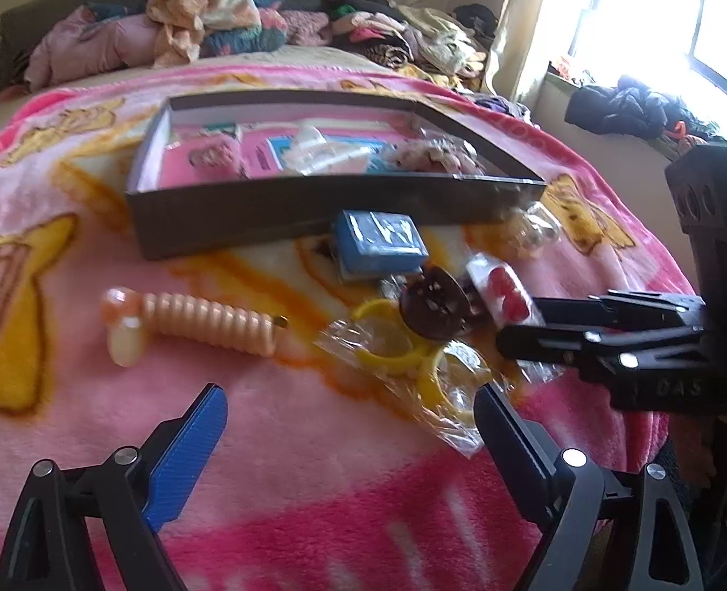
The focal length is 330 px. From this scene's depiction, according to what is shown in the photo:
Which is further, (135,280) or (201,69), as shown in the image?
(201,69)

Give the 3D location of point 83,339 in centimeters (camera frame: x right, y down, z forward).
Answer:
(-12.3, 1.9, 10.7)

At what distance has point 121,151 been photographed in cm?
23.3

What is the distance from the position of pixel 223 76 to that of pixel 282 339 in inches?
22.05

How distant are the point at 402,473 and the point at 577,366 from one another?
86mm

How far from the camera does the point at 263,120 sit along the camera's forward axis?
12.25 inches

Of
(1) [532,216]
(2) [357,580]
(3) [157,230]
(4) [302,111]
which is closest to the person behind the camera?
(2) [357,580]

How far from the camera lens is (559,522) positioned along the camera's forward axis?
4.7cm

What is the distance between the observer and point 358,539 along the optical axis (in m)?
0.091

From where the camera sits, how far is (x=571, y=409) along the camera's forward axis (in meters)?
0.145

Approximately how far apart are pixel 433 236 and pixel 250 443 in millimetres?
166

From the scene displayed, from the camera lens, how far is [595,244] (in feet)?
0.824

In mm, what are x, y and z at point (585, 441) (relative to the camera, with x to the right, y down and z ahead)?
(118, 76, 133)

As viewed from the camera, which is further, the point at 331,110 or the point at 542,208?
the point at 331,110

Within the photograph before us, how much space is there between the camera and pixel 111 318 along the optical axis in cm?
10.1

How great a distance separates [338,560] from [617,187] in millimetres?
1784

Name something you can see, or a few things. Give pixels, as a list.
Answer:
- bagged yellow ring (392, 346)

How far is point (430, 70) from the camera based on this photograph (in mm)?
1453
